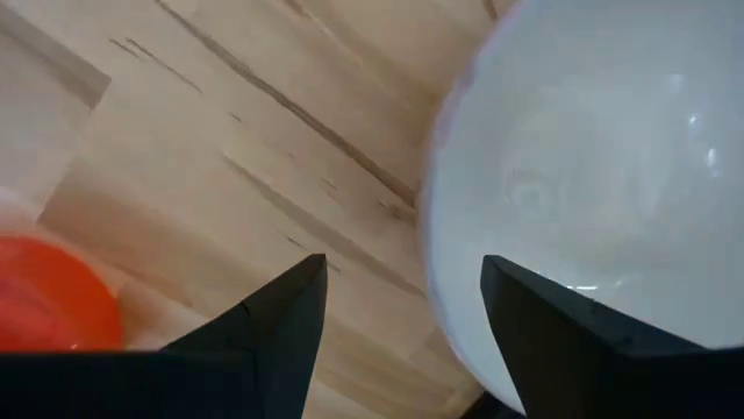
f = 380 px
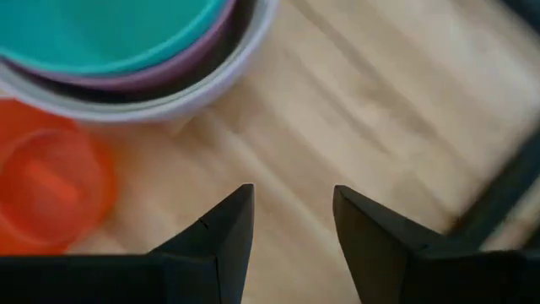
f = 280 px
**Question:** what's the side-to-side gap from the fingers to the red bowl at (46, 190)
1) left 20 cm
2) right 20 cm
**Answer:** 1

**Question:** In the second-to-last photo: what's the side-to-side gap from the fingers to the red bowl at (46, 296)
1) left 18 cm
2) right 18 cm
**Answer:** 1

